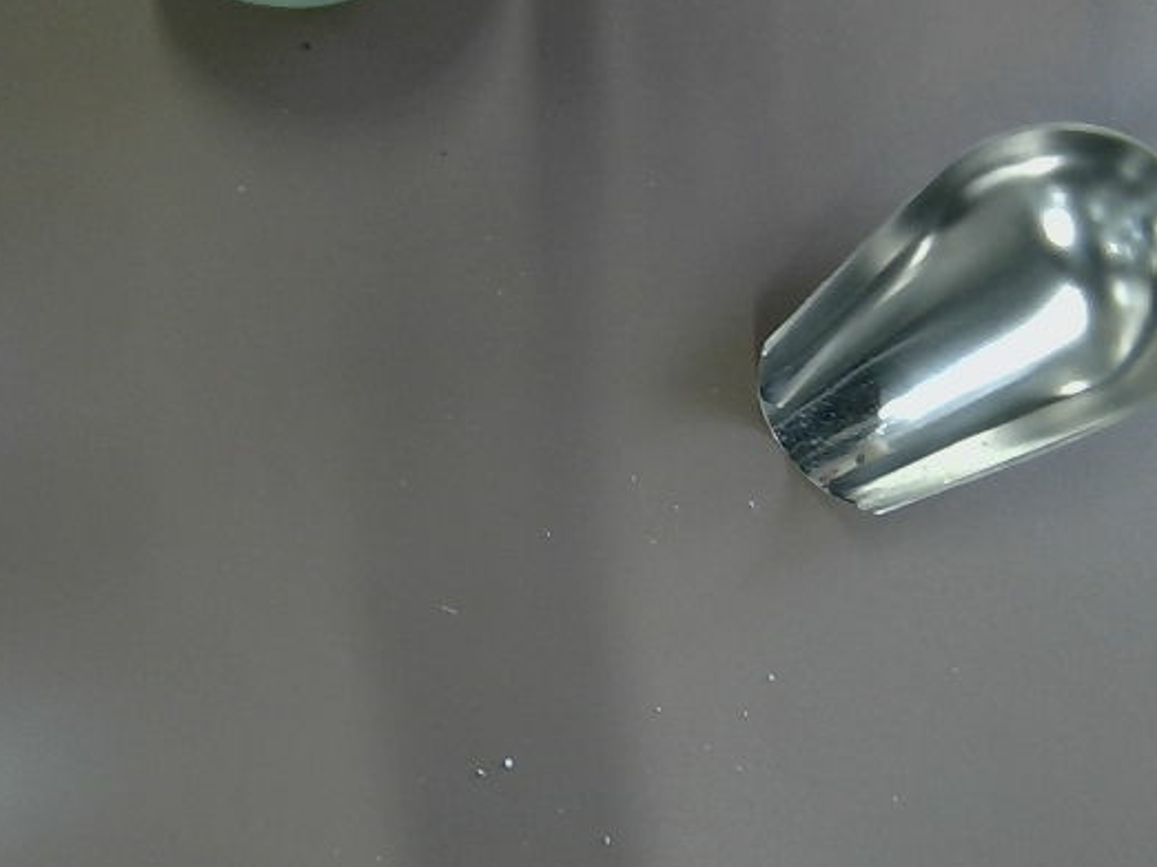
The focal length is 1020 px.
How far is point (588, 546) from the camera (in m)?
0.375
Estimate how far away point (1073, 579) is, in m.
0.361
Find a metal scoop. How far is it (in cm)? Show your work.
Location: (1038, 291)
Opposite edges: (999, 138), (1109, 421)
Apparent span = √((1109 - 999)² + (421 - 138)²) = 304 px
Actual span ≈ 9.8 cm
Depth = focal length × actual span / apparent span = 1020 × 9.8 / 304 = 32.9 cm
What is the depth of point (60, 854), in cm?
39.5
